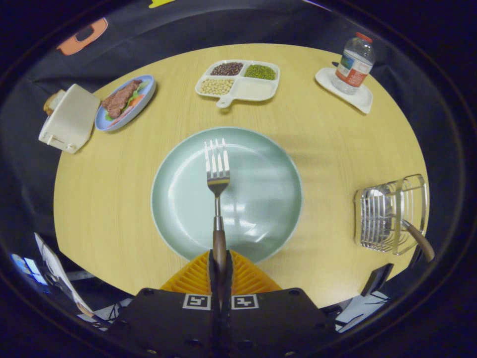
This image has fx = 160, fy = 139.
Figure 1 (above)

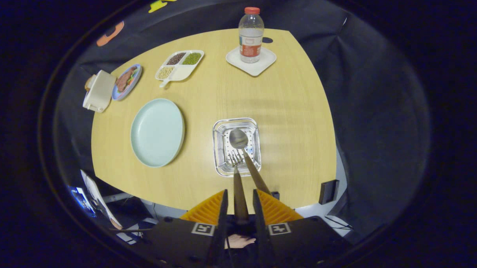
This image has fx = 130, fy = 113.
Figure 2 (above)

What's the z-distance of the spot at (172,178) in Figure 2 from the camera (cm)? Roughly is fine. About 30 centimeters.
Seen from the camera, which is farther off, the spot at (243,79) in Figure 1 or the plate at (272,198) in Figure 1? The spot at (243,79) in Figure 1.
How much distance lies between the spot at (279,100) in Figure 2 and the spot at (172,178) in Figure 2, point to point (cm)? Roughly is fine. About 38 centimeters.
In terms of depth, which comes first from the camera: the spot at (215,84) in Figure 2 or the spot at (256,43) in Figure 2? The spot at (256,43) in Figure 2.
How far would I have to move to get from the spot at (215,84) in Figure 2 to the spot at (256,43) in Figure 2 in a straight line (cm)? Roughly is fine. About 18 centimeters.
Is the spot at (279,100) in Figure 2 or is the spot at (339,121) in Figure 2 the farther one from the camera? The spot at (339,121) in Figure 2.
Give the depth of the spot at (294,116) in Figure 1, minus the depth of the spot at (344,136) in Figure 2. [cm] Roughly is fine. -45 centimeters.
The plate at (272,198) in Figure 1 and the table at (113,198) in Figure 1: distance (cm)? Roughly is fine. About 29 centimeters.
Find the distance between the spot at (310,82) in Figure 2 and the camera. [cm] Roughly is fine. About 32 centimeters.
